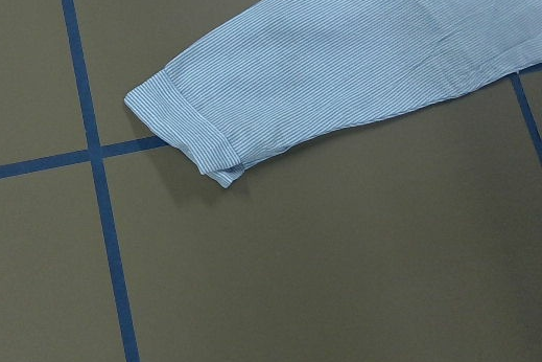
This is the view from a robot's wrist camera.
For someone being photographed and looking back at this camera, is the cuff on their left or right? right
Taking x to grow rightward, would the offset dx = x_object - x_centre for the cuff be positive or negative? negative
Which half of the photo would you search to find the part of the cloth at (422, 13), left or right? right
